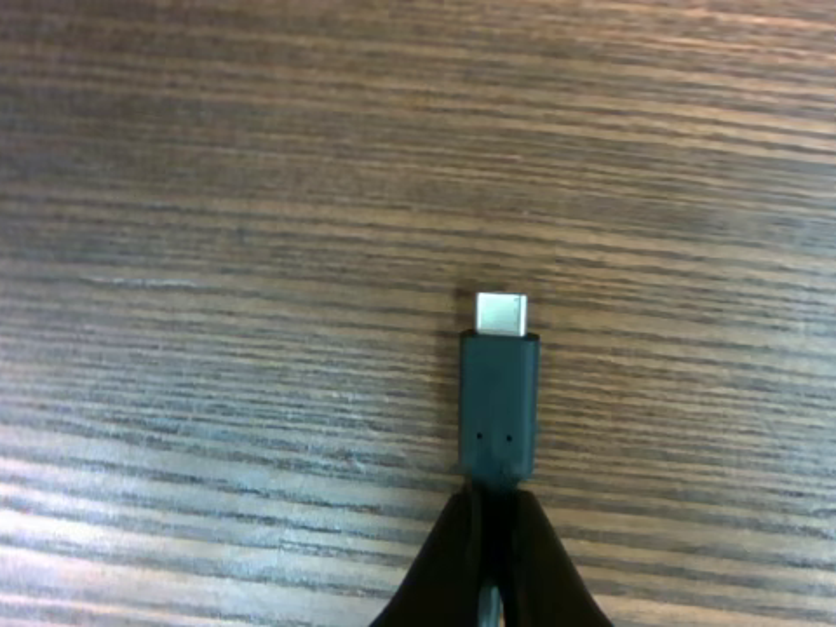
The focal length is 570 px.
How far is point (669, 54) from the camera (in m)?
0.084
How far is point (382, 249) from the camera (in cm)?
9.0
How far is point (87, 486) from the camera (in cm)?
9.8
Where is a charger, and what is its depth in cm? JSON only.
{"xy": [500, 410], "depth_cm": 8.8}
